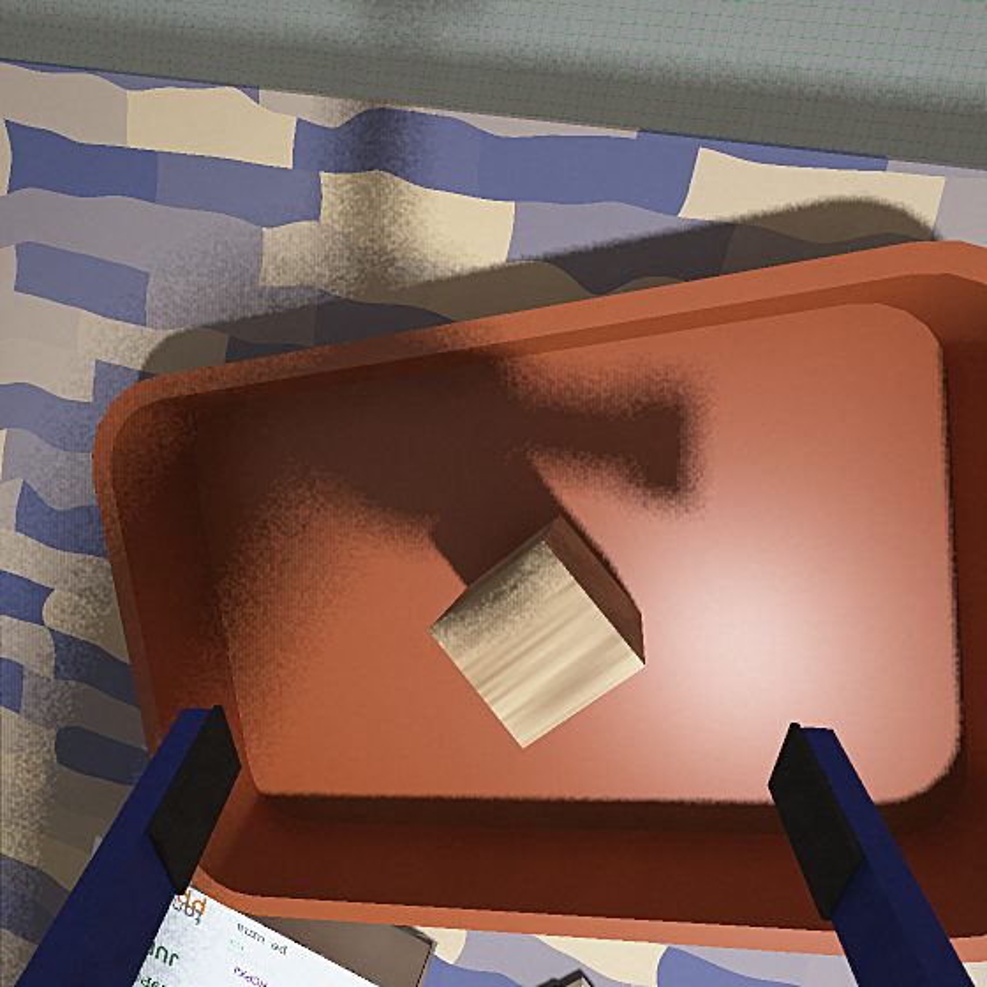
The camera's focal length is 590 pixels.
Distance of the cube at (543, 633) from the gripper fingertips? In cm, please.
~6.8 cm
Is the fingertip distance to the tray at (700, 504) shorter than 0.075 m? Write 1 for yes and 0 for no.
0
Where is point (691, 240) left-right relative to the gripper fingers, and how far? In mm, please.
right by 62 mm
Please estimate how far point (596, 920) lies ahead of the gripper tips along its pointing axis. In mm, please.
~26 mm
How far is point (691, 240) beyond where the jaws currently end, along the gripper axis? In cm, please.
~14.7 cm
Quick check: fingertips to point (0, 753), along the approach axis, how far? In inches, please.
~4.6 in
